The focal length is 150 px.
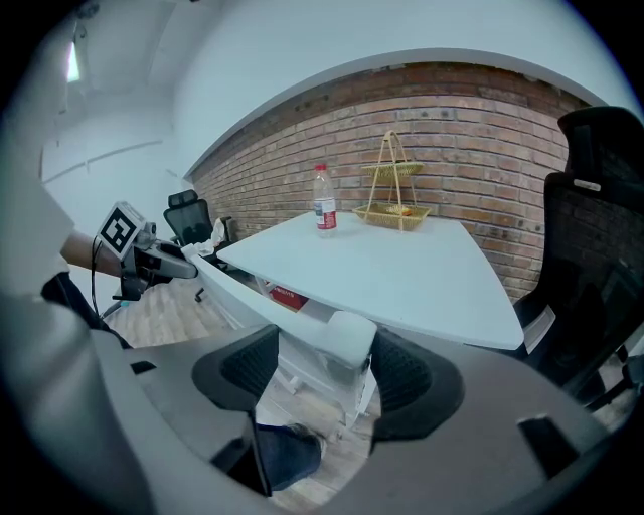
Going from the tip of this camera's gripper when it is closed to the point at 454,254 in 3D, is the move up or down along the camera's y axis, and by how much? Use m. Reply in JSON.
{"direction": "up", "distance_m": 0.046}

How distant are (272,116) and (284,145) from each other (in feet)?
0.77

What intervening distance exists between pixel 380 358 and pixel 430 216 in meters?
0.72

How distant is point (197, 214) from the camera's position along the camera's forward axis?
1441mm

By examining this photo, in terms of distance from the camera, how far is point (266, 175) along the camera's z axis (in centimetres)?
100.8

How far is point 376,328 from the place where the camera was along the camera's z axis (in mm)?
85

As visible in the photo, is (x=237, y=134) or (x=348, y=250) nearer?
(x=348, y=250)

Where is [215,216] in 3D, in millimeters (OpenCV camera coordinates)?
(-1432, -478, 1779)

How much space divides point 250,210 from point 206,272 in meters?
1.31

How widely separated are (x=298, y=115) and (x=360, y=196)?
598 millimetres

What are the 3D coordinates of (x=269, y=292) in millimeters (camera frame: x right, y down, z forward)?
(-253, 189, 688)

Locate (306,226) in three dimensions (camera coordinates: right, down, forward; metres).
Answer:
(-0.069, -0.109, 0.639)

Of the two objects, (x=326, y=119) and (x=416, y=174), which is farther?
(x=326, y=119)

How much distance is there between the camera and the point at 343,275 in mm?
307

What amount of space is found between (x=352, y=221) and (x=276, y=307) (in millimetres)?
577

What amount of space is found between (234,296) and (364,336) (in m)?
0.11

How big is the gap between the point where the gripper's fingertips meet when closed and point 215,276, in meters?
0.12

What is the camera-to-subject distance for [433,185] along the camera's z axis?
21.13 inches

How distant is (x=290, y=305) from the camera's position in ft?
3.96

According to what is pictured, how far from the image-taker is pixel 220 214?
1.66 metres

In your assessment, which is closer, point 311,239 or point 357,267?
point 357,267

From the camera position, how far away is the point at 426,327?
6.89 inches

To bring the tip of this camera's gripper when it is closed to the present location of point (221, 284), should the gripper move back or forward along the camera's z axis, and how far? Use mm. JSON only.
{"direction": "forward", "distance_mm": 29}

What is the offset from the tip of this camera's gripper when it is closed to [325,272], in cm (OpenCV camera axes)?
(1.3, -1.1, 21.8)

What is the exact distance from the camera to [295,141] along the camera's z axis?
30.54 inches

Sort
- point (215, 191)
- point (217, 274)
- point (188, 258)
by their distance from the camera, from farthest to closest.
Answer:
point (215, 191)
point (188, 258)
point (217, 274)

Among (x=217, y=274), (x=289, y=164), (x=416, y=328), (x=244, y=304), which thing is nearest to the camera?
(x=244, y=304)
